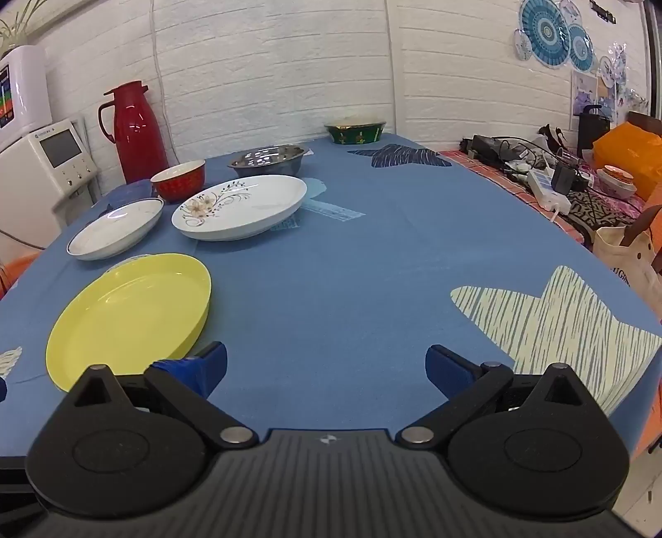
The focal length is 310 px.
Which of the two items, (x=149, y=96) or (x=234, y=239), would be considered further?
(x=149, y=96)

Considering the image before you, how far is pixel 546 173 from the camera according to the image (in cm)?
67.9

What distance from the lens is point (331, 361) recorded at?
0.192m

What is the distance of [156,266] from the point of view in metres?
0.291

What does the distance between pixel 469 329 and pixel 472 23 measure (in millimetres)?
1018

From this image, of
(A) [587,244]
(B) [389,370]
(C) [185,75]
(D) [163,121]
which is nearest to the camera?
(B) [389,370]

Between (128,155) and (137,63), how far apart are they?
0.293 metres

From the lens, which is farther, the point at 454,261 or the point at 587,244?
the point at 587,244

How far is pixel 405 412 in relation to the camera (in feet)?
0.513

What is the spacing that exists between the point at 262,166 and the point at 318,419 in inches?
15.45

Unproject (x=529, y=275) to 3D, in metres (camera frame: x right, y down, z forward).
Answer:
(0.182, 0.005, 0.240)

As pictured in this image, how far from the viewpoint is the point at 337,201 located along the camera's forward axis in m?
0.409

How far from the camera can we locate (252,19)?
2.003 feet

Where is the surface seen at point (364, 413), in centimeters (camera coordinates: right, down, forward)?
(1.9, 8.0, 15.9)

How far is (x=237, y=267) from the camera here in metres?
0.296

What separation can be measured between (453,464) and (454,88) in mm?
1037

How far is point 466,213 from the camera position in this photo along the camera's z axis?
35.0 centimetres

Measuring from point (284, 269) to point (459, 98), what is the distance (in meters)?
0.891

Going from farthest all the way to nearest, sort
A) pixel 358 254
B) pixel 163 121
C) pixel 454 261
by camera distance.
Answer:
pixel 163 121 → pixel 358 254 → pixel 454 261

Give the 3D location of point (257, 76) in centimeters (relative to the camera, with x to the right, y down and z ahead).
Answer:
(-20.2, -53.2, 71.0)

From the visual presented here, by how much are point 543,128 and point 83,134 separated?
5.244 feet

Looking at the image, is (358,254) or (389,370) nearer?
(389,370)

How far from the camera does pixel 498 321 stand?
0.665 feet
